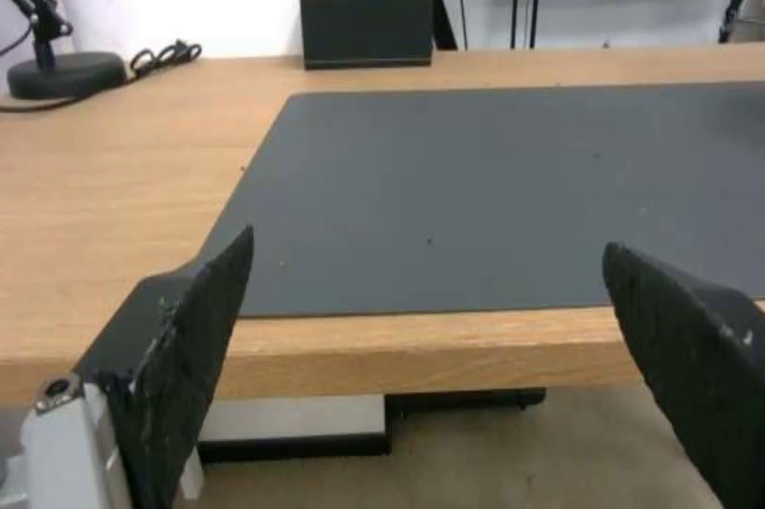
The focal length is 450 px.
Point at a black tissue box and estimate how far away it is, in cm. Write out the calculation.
Location: (362, 22)
Edges: (302, 24), (432, 22)
Size in pixels = √((432 − 302)² + (24 − 22)²) = 130 px
Physical size ≈ 19.9 cm
Depth = focal length × physical size ÷ size in pixels = 450 × 19.9 ÷ 130 = 68.9 cm
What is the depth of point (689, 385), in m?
0.094
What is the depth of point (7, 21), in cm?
75.7
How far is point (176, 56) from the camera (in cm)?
76.4
